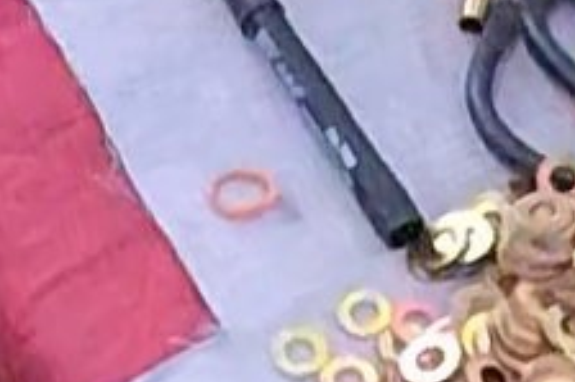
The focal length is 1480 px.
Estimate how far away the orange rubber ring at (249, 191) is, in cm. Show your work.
Opposite edges: (208, 196), (281, 196)
True size: about 2.3 cm
Size in pixels = 281 - 208 = 73 px
Depth = focal length * true size / size in pixels = 1480 * 2.3 / 73 = 46.6 cm
